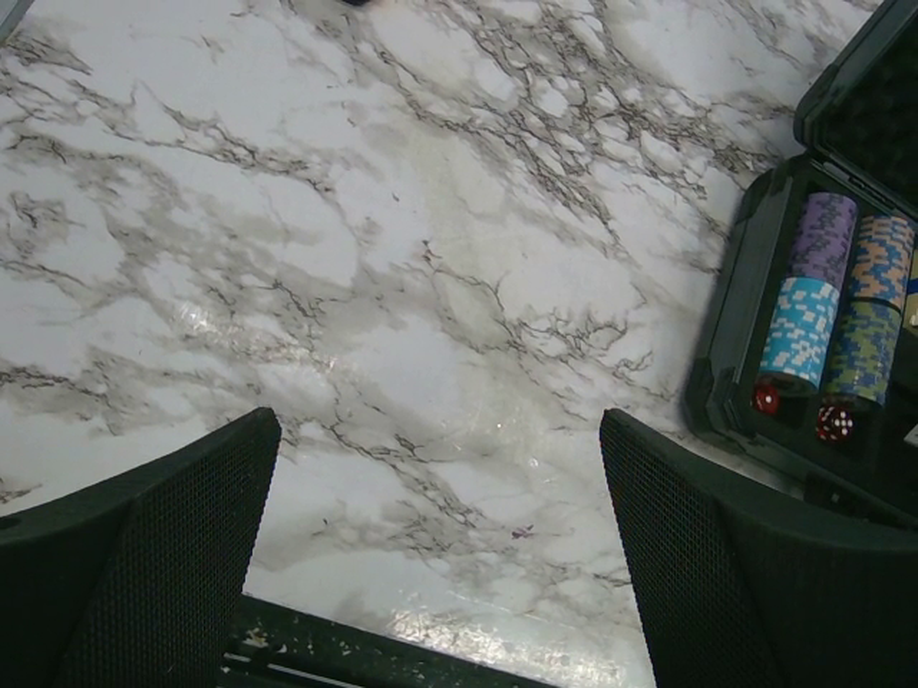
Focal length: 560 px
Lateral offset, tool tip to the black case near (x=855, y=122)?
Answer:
That's 28.5cm right.
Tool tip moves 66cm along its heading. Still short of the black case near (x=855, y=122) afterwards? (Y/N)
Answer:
N
